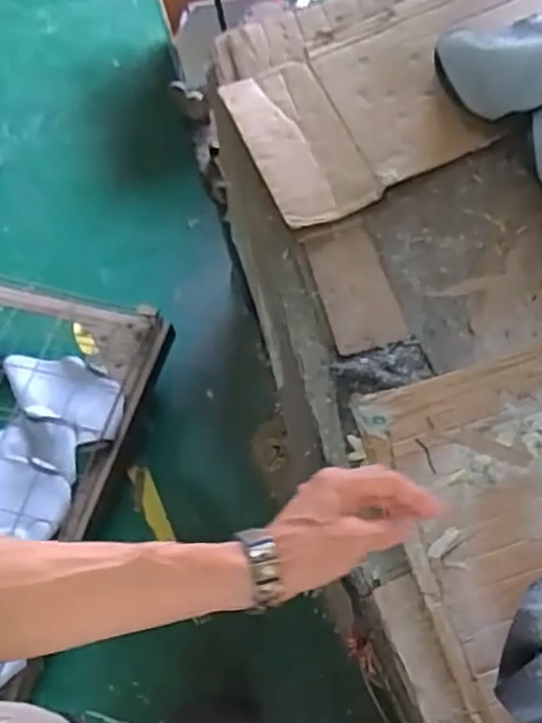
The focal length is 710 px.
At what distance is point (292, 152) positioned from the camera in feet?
3.220

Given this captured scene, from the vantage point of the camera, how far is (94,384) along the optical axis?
155.6cm

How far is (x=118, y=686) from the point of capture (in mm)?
1317

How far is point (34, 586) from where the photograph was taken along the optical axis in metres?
0.413

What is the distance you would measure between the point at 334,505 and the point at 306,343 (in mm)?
405

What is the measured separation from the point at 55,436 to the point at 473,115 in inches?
39.64

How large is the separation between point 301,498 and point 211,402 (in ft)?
3.967

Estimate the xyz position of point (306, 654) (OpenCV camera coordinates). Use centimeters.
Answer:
(6.6, 58.5, 132.8)

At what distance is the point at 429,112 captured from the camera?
95.4 centimetres

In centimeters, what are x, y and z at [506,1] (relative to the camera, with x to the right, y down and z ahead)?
(32.0, -44.6, 103.2)

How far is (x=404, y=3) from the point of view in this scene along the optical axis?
107.5cm

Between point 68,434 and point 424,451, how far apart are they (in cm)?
97.1

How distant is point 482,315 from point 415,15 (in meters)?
0.451

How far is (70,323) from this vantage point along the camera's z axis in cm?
173.7

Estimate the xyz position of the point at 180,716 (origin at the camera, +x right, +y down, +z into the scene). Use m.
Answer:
(-0.177, 0.681, 1.284)

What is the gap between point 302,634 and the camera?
134.5 centimetres

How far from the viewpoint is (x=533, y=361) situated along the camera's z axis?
0.759 metres
